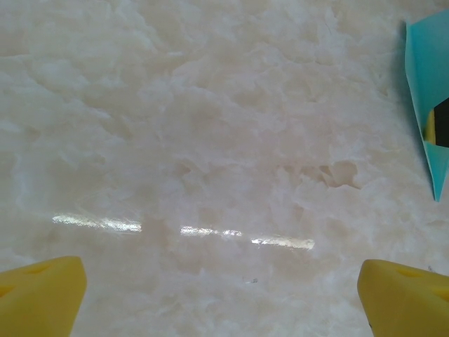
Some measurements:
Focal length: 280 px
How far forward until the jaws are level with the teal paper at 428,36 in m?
0.247 m.
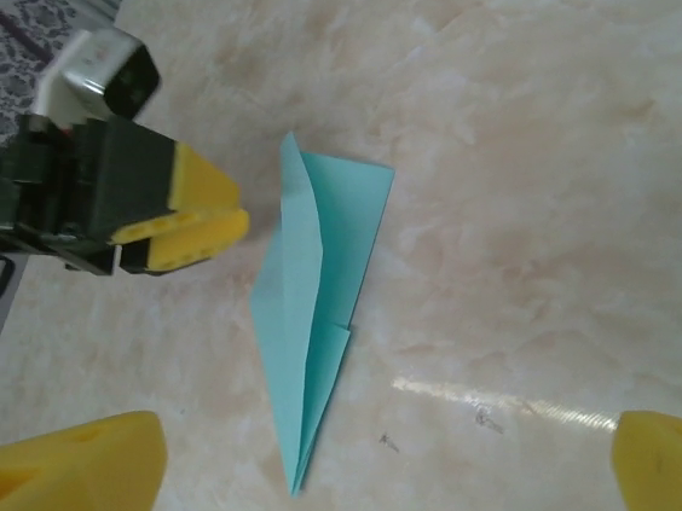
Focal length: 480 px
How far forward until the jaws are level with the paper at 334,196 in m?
0.219 m.
